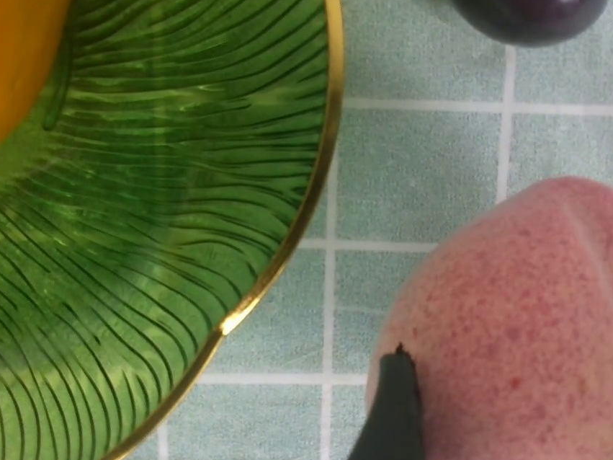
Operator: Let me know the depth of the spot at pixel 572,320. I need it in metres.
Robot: 0.099 m or so.
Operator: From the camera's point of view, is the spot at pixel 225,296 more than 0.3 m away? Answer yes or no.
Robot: no
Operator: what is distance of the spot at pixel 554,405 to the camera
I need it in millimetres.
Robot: About 94 mm.
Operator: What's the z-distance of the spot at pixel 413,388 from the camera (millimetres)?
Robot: 97 mm from the camera.
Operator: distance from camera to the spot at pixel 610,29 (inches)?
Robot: It's 7.0 in away.
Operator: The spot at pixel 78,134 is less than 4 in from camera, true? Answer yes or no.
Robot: no
